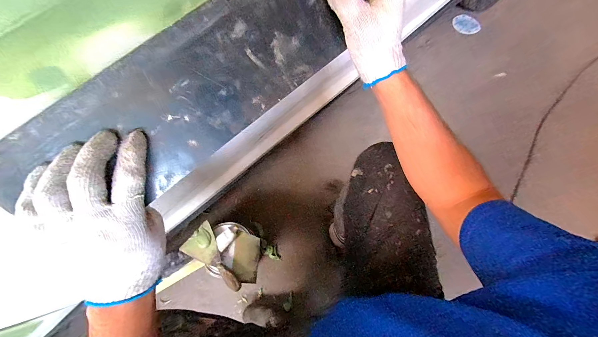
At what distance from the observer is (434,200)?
0.351 m

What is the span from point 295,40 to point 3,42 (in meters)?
0.243

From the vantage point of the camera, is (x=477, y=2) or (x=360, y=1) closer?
(x=360, y=1)

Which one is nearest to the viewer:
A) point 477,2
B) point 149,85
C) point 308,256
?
point 149,85

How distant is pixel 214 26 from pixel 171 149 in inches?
4.92

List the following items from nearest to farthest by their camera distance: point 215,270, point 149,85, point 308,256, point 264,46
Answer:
point 149,85, point 264,46, point 215,270, point 308,256

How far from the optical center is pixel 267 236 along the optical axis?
0.852 meters

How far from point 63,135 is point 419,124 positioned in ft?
1.182

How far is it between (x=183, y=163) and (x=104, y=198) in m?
0.071

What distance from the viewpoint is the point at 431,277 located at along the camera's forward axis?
17.16 inches

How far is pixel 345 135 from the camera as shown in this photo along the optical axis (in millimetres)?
885

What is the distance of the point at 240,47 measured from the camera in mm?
252

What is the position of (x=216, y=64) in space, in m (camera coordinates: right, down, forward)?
(-0.081, -0.102, 0.248)

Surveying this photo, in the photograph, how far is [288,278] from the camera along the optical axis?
2.653 ft

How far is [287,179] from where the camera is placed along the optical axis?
89.9 centimetres

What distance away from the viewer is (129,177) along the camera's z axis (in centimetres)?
20.6

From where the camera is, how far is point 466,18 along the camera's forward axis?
118.1 cm

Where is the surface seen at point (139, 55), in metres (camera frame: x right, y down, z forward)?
(-0.141, -0.100, 0.223)

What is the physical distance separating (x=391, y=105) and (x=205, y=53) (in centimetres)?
21.5

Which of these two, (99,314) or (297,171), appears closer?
(99,314)

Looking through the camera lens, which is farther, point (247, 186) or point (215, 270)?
point (247, 186)

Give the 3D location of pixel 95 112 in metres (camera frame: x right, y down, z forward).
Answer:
(-0.178, -0.049, 0.220)

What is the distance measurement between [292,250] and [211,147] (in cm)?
66.2
